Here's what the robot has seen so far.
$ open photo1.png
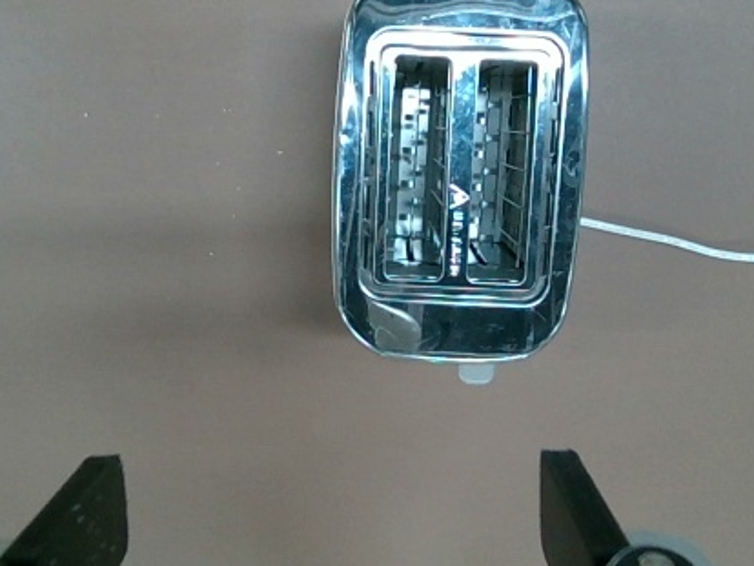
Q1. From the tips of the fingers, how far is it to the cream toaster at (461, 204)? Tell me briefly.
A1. approx 28.2 cm

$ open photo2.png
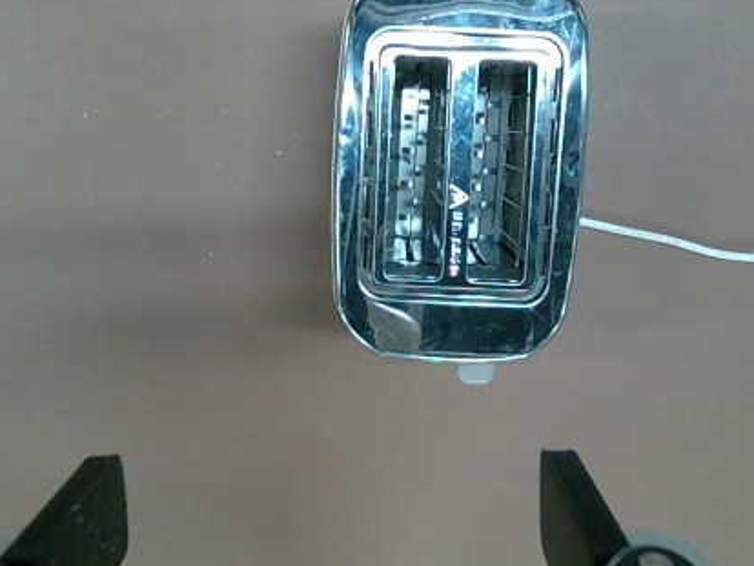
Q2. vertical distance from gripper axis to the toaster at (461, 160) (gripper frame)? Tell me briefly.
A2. Just 5.7 cm up.

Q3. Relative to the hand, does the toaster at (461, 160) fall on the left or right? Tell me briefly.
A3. Hmm, right.

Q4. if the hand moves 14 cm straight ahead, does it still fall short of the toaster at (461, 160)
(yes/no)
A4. yes

